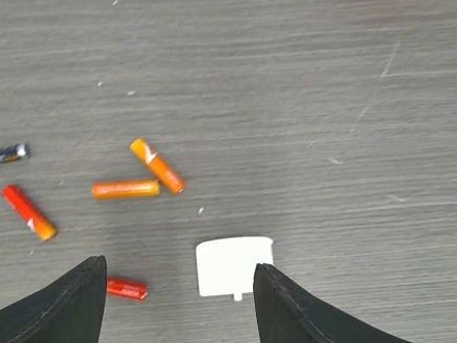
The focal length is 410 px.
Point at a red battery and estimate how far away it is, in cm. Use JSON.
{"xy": [126, 288], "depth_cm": 25.1}
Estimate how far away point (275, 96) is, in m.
0.27
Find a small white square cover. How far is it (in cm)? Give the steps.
Location: (234, 266)
Opposite edges: (234, 237), (234, 299)
Span in the image = 299 - 237 = 62 px
Real span ~ 4.0 cm
Distance = focal length * real span / span in the image = 410 * 4.0 / 62 = 26.5 cm
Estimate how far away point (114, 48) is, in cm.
26.9
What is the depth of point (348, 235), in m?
0.27
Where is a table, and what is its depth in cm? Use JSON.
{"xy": [179, 275], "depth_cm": 26.2}
